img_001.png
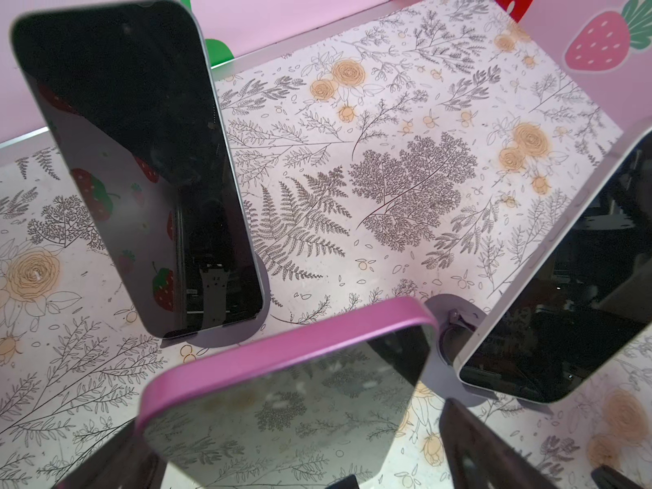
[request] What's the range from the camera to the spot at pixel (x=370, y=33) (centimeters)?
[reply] 35.8
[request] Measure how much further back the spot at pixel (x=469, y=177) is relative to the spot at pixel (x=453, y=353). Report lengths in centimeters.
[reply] 7.1
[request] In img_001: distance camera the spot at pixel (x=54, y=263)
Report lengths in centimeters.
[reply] 21.5
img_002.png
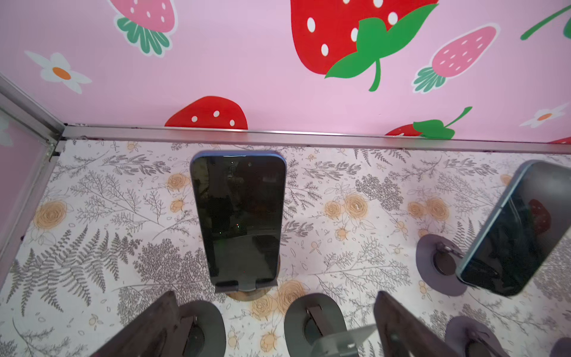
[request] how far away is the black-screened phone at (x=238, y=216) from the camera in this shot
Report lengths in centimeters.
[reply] 17.1
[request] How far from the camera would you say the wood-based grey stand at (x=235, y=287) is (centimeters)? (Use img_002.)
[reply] 22.1
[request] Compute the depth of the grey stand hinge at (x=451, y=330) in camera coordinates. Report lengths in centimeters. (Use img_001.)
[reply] 24.1
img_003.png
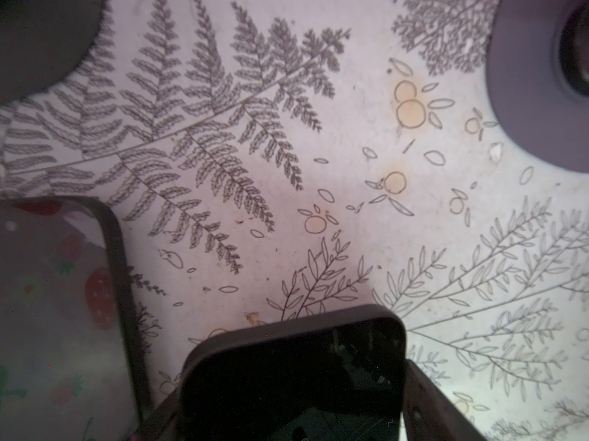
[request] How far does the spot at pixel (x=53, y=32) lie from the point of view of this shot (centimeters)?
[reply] 8.7
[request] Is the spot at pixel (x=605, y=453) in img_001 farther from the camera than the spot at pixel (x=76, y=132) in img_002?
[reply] no
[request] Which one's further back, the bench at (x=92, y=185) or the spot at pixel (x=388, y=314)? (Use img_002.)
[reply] bench at (x=92, y=185)
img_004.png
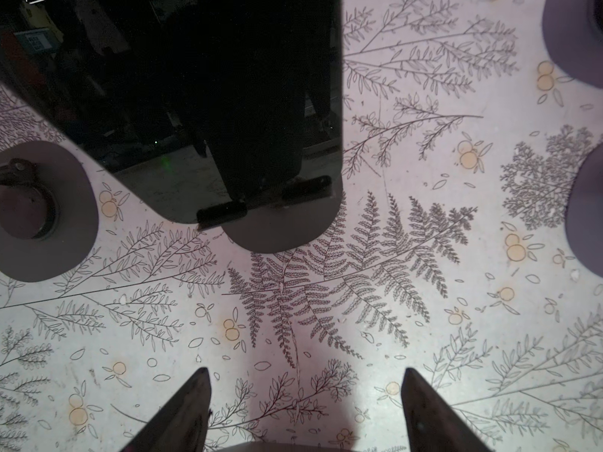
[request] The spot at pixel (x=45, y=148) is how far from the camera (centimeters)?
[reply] 17.0
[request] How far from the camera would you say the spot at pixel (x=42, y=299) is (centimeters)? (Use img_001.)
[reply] 20.5
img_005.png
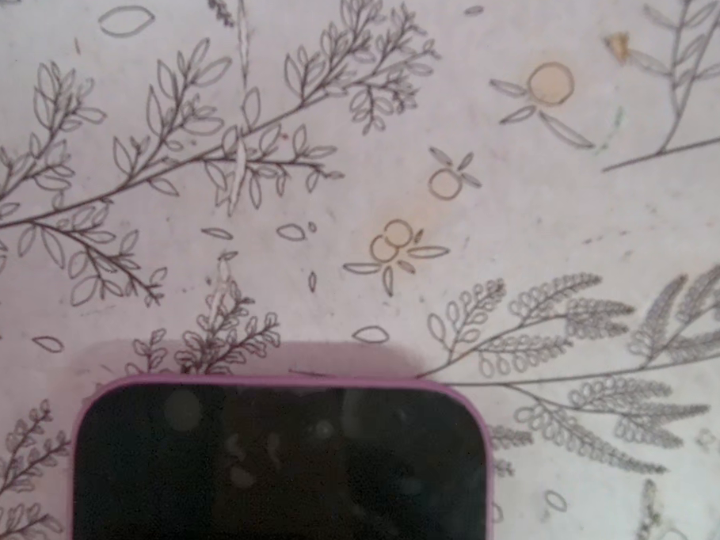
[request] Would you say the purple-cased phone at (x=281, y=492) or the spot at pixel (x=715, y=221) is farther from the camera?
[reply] spot at pixel (x=715, y=221)
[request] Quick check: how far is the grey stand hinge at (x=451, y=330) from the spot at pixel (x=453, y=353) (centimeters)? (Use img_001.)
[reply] 1.8
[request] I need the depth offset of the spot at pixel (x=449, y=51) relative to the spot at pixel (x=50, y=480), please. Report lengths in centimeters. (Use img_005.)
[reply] 2.4
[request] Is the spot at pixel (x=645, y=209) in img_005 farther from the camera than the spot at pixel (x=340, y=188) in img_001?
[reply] no
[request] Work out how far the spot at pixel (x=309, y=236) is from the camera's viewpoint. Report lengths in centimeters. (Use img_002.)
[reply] 31.3
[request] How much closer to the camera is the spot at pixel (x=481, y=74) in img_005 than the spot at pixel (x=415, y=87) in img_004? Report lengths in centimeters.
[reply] 4.3
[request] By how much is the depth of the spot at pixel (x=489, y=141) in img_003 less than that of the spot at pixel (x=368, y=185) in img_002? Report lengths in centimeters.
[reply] 26.3
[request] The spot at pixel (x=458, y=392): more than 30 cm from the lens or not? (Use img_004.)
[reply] no
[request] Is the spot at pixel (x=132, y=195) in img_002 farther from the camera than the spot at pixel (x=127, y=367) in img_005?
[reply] yes
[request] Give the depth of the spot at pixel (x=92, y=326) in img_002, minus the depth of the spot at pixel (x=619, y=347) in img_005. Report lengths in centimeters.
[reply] 13.9
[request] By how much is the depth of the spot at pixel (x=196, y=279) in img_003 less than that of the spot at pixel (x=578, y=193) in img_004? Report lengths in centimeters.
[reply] 5.3
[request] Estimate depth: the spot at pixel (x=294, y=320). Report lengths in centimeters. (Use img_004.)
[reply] 15.9
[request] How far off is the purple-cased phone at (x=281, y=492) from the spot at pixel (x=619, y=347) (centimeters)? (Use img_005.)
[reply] 6.9
